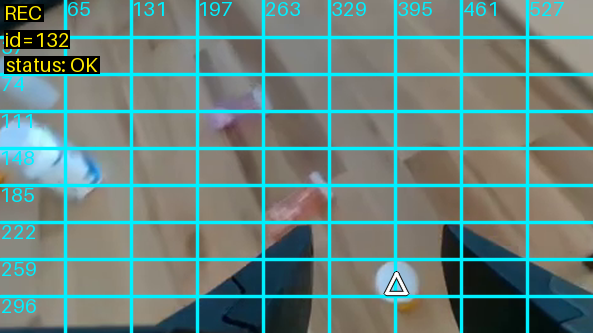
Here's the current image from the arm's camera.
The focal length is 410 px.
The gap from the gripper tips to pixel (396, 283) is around 0.156 m.
